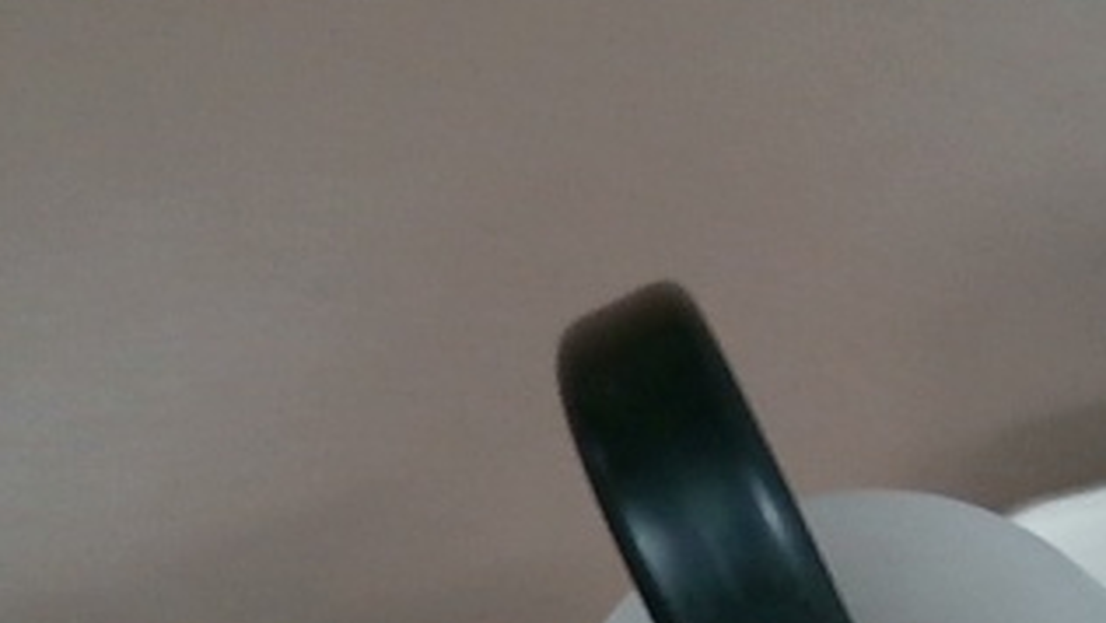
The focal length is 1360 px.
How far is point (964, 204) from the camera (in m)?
0.360
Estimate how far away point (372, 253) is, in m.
0.366
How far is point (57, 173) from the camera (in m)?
0.367
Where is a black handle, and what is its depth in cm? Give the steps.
Location: (698, 505)
Opposite edges: (617, 539), (773, 460)
Span in pixels = √((773 − 617)² + (539 − 460)²) = 175 px
Real span ≈ 1.5 cm
Distance = focal length × real span / span in pixels = 1360 × 1.5 / 175 = 11.7 cm
